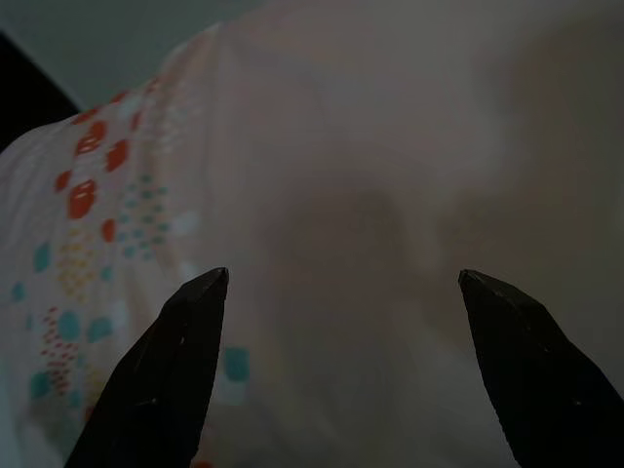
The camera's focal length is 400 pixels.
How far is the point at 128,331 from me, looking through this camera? about 26.4 centimetres
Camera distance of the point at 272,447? about 20.8 centimetres
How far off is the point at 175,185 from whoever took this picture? about 26.9 centimetres
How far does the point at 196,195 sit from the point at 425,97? about 15.2 centimetres
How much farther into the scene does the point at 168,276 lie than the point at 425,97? about 6.1 centimetres
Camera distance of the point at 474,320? about 10.3 centimetres
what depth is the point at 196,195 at about 25.6 centimetres
